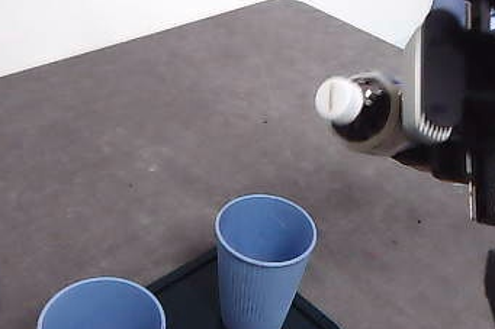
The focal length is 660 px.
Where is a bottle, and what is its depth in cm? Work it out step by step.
Pixel: (359, 105)
Edge pixels: (355, 74), (366, 153)
Span in the image = √((366 - 355)² + (153 - 74)²) = 80 px
Real span ≈ 5.5 cm
Depth = focal length × real span / span in the image = 660 × 5.5 / 80 = 45.4 cm
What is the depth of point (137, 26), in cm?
103.9
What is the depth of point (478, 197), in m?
0.42
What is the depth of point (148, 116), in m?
0.87
